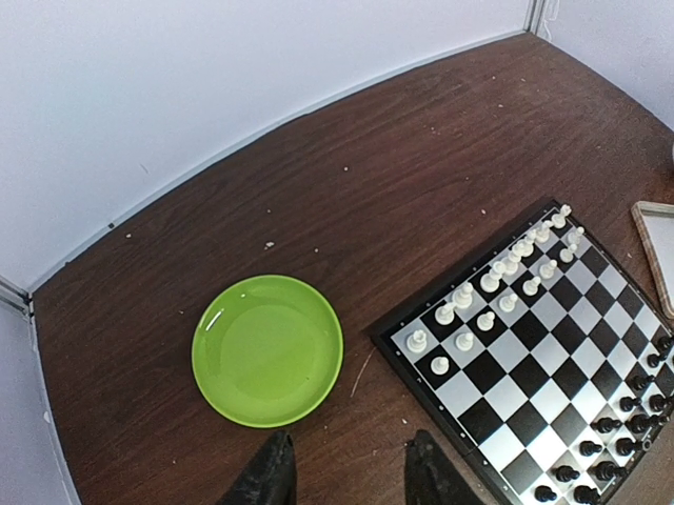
(1) How far forward along the gripper's pointing direction does the green plate near (268, 346) sit relative to the gripper's fingertips in inches?
Solution: Projected onto the approach axis, the distance from the fingertips to the green plate near (268, 346) comes to 8.2 in.
(2) Quick check: fingertips to the board near (518, 400), along the approach axis, how far in inches?
Solution: The remaining forward travel before the fingers are even with the board near (518, 400) is 5.6 in.
(3) Give the horizontal offset in the image from the fingertips to the green plate near (268, 346). (Unit: inches)
Solution: The left/right gap between the gripper fingers and the green plate near (268, 346) measures 3.1 in to the left.
